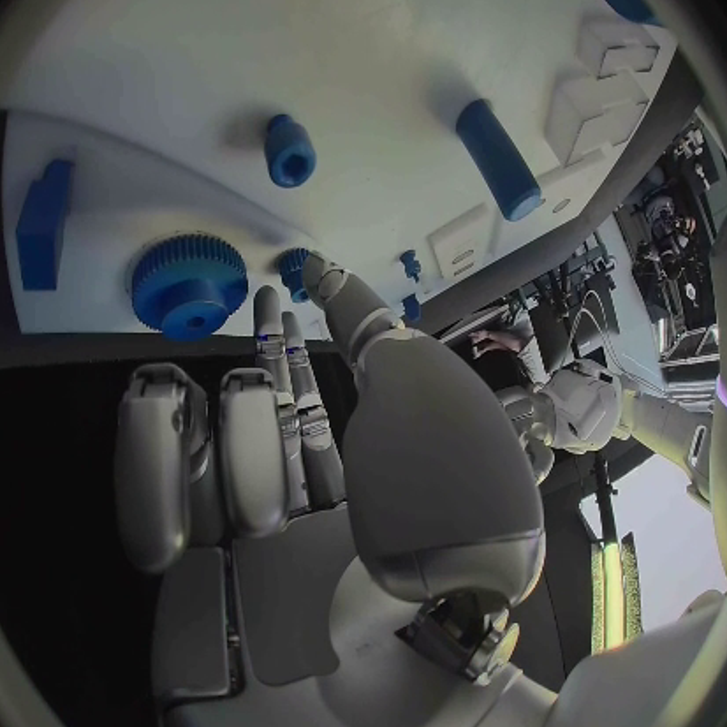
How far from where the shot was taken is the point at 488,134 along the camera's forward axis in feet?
0.214

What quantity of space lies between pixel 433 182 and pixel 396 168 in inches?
1.17

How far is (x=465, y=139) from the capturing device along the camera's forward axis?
0.072 m

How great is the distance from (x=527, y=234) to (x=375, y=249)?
0.210 meters

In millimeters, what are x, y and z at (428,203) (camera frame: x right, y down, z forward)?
(41, -81, 134)

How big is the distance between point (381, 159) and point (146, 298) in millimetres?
112

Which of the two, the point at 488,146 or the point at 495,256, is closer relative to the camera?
the point at 488,146

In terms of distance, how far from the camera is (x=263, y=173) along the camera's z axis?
6.5 cm

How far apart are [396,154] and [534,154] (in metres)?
0.118

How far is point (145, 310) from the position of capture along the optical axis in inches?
3.24

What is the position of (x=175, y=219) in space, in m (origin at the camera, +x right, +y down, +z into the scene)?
(-0.074, -0.047, 0.070)

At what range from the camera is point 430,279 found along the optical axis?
0.259 m

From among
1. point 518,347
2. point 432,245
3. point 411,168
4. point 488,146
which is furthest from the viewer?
point 518,347

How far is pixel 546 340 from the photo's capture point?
1204 mm

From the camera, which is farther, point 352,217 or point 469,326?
point 469,326

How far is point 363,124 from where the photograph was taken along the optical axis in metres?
0.064

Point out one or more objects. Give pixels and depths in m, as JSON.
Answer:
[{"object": "blue toothed wheel", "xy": [189, 287], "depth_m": 0.088}]

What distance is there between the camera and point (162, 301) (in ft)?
0.276
